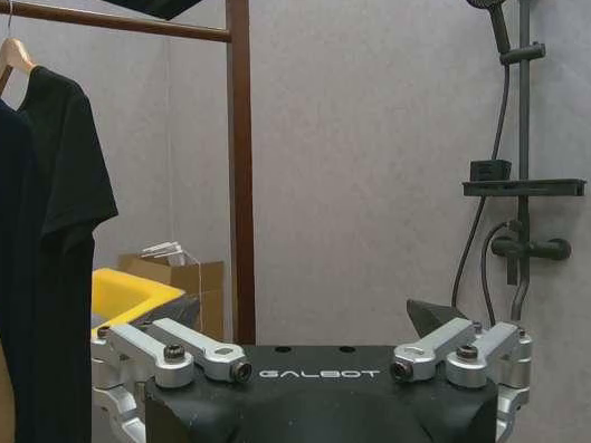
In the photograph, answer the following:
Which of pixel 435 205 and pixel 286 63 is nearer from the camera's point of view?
pixel 435 205

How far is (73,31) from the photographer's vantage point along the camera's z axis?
1790mm

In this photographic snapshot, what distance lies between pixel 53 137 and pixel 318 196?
111.2cm

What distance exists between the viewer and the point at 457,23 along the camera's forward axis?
1.088 meters

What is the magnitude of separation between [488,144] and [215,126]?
1321 millimetres

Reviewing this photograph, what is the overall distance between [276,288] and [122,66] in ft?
4.709

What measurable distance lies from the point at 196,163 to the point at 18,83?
2.864 ft

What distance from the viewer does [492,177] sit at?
1.000m

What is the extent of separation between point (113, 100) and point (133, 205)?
573 millimetres

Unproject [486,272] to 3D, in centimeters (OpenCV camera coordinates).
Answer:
(52.7, 13.8, 108.9)

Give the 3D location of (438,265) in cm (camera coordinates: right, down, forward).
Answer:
(43.7, 12.8, 120.6)

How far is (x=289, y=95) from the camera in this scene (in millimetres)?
1567

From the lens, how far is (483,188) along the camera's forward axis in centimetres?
101.1

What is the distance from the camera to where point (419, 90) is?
119.0cm

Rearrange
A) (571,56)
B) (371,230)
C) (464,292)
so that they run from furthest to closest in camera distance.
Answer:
(371,230)
(464,292)
(571,56)

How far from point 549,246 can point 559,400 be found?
393mm

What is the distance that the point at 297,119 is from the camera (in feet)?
5.083

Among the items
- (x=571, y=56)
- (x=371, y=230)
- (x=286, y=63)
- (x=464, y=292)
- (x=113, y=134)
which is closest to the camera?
(x=571, y=56)

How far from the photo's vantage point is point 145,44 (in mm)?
2049

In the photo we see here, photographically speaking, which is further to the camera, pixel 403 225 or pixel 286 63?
pixel 286 63

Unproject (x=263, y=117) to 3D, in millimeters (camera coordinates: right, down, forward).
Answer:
(-142, -467, 1689)

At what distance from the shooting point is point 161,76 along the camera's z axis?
2144 mm

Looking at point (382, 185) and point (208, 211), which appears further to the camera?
point (208, 211)
